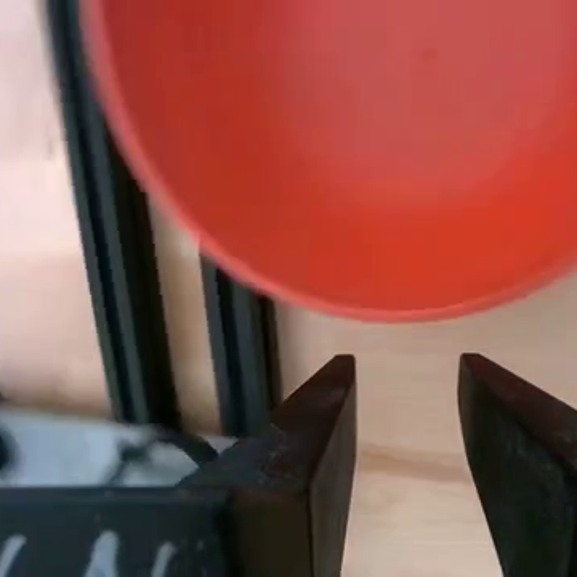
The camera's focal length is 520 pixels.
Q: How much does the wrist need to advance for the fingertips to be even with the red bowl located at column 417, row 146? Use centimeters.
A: ~9.1 centimeters.
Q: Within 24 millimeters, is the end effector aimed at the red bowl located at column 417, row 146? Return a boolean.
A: False
